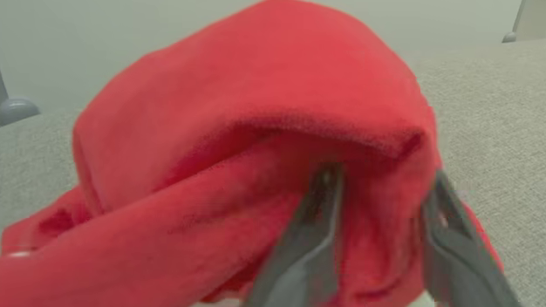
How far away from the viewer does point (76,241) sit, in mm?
100 millimeters
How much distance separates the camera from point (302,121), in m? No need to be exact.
0.09 meters
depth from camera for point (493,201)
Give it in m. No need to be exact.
0.22 meters
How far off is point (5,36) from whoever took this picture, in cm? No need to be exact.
54 centimeters
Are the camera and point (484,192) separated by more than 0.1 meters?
yes
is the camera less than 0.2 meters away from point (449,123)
no
